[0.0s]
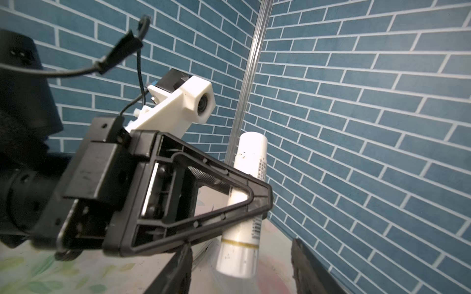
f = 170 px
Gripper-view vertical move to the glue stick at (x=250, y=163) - up
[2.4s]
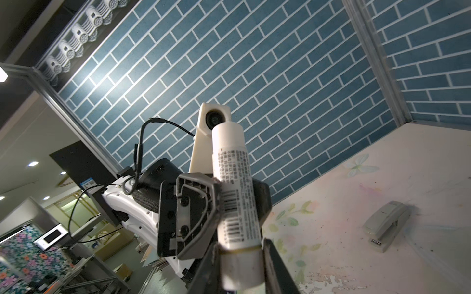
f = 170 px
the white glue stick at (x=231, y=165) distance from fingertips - 1.8 inches
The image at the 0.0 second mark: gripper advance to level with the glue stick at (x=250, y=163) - 1.6 inches
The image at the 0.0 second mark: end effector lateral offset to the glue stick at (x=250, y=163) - 0.4 inches to the right
